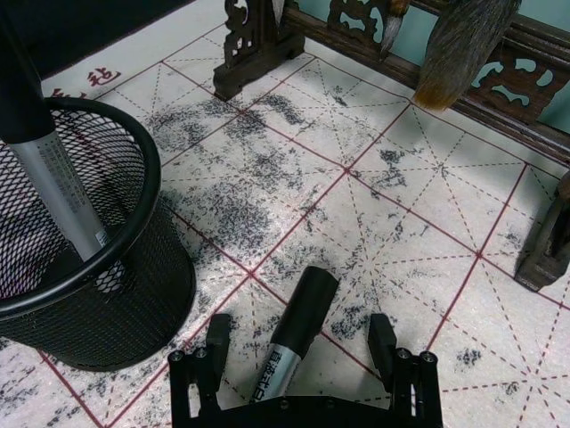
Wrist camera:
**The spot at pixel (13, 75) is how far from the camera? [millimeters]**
I'd estimate 117 millimeters.

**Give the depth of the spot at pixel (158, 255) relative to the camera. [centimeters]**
Looks like 13.9 centimeters.

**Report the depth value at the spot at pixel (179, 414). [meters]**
It's roughly 0.116 meters from the lens.

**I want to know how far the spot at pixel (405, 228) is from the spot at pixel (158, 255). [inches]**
They're about 6.0 inches apart.

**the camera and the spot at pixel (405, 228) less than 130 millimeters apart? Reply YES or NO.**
NO

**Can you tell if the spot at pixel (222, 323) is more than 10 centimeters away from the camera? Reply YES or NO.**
YES

